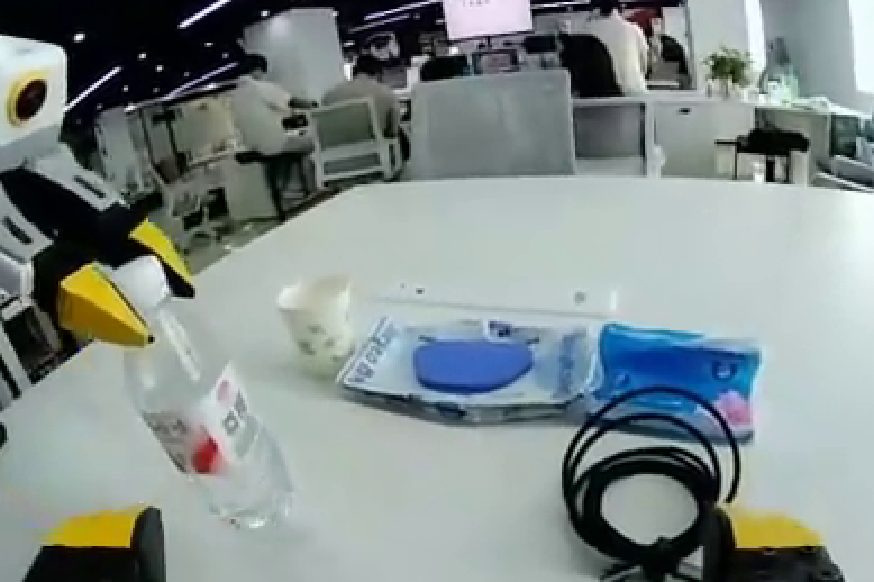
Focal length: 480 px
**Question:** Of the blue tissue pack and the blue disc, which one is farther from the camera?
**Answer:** blue disc

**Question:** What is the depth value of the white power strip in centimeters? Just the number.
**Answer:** 55.6

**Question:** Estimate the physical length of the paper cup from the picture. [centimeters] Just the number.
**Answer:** 10.1

